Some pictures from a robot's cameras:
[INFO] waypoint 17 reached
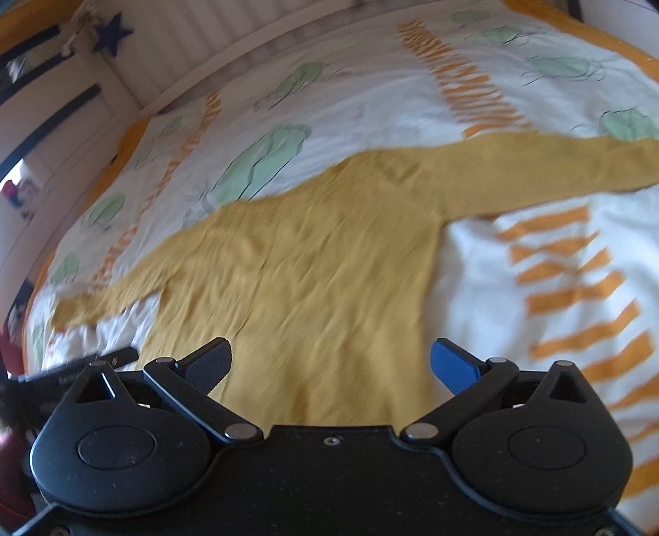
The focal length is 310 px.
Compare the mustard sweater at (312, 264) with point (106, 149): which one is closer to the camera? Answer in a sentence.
Between point (106, 149) and the mustard sweater at (312, 264), the nearer to the camera turns out to be the mustard sweater at (312, 264).

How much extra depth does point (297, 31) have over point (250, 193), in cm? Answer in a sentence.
The offset in depth of point (297, 31) relative to point (250, 193) is 45.1 cm.

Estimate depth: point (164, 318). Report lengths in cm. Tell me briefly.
Looking through the camera, point (164, 318) is about 39.9 cm away.

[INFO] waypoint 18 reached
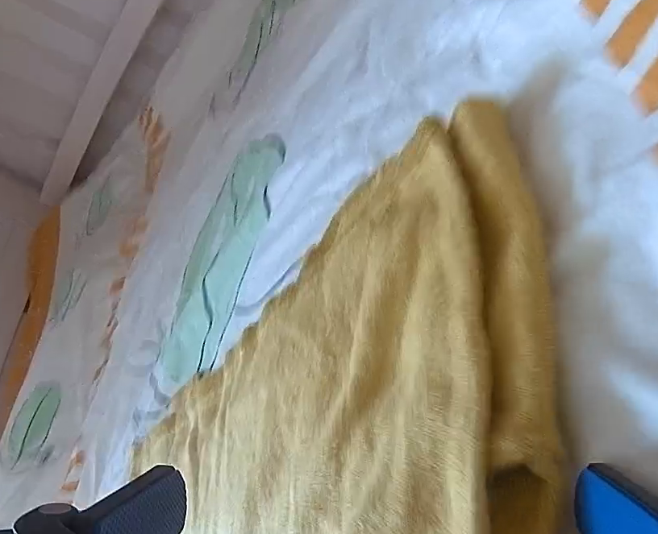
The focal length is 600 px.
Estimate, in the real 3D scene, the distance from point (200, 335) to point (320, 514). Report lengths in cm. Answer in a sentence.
The actual distance between point (200, 335) and point (320, 514) is close to 30.9 cm.

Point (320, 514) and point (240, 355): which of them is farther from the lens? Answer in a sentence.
Of point (320, 514) and point (240, 355), the one sitting further away is point (240, 355).

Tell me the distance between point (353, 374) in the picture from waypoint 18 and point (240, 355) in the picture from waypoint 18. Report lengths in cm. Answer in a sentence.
Point (353, 374) in the picture from waypoint 18 and point (240, 355) in the picture from waypoint 18 sit about 13.3 cm from each other.

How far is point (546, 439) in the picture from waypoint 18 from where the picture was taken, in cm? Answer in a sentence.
In camera coordinates, point (546, 439) in the picture from waypoint 18 has a depth of 14.1 cm.

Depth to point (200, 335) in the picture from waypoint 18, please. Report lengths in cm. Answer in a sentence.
Seen from the camera, point (200, 335) in the picture from waypoint 18 lies at a depth of 50.0 cm.

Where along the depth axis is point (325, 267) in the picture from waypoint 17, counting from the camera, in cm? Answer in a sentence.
Point (325, 267) in the picture from waypoint 17 lies at roughly 31.5 cm from the camera.

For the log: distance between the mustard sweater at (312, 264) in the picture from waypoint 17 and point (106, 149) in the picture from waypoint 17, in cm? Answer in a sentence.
A straight line from the mustard sweater at (312, 264) in the picture from waypoint 17 to point (106, 149) in the picture from waypoint 17 would be 138.1 cm long.

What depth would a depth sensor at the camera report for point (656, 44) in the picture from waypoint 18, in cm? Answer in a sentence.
In camera coordinates, point (656, 44) in the picture from waypoint 18 has a depth of 16.2 cm.

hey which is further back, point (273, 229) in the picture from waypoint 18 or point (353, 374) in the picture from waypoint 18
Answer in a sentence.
From the camera's viewpoint, the farther of point (273, 229) in the picture from waypoint 18 and point (353, 374) in the picture from waypoint 18 is point (273, 229) in the picture from waypoint 18.

